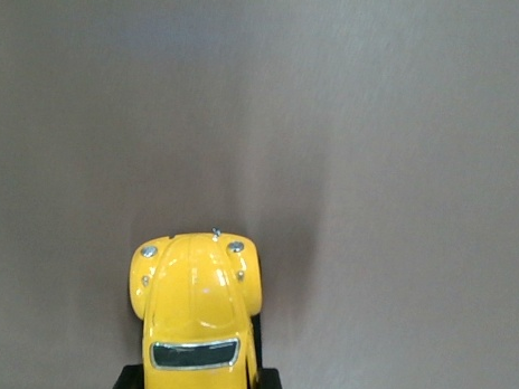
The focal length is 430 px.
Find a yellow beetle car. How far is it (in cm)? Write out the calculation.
Position in the image: (198, 350)
Opposite edges: (145, 369), (256, 363)
Size in the image = √((256 − 145)² + (369 − 363)²) = 111 px
Actual size ≈ 3.8 cm
Depth = focal length × actual size ÷ size in the image = 430 × 3.8 ÷ 111 = 14.7 cm
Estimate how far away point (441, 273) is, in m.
0.170
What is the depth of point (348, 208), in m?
0.167
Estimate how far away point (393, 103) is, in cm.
16.3
